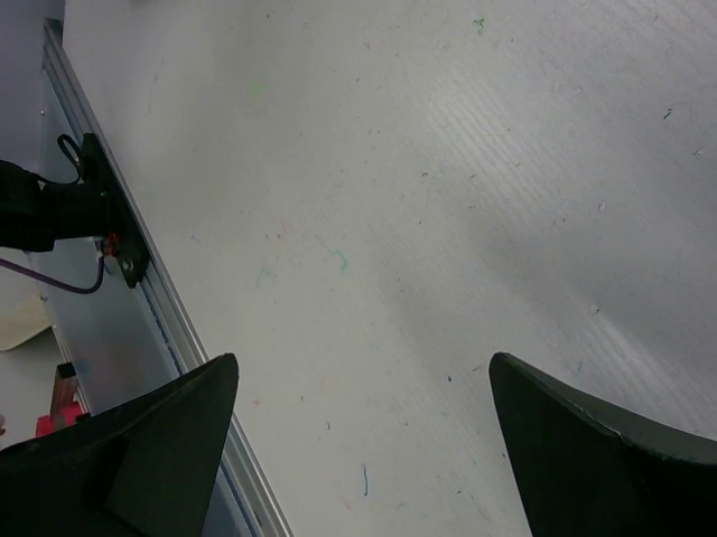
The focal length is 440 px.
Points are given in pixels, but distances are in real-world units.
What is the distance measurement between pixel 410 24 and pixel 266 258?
19.1cm

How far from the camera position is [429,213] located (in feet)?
0.735

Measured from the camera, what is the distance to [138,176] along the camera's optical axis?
47.9cm

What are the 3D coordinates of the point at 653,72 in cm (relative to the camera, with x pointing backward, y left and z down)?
(-15.0, -9.8, -7.0)

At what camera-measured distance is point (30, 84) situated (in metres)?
0.655

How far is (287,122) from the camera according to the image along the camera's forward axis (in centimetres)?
28.8

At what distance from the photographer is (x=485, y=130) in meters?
0.195

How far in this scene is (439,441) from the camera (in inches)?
9.70

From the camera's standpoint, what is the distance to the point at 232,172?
0.346 meters

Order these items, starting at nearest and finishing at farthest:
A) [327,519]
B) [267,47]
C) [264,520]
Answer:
[267,47], [327,519], [264,520]

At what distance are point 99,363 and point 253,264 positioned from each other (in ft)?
1.754

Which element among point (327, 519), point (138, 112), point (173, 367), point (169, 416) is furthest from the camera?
point (173, 367)

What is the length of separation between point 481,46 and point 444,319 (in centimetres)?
12.9

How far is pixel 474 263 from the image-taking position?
0.211 meters

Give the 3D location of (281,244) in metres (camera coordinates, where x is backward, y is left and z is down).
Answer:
(-0.317, 0.061, -0.022)

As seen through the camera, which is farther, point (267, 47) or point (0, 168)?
point (0, 168)

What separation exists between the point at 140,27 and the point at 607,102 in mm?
430

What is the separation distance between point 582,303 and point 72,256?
0.789 m

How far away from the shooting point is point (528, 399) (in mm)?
114

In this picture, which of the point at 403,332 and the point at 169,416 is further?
the point at 403,332

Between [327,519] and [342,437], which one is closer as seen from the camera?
[342,437]

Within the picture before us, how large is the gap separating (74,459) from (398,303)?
194mm

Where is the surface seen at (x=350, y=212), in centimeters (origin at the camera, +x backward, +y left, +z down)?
(-26.4, 1.0, -3.8)
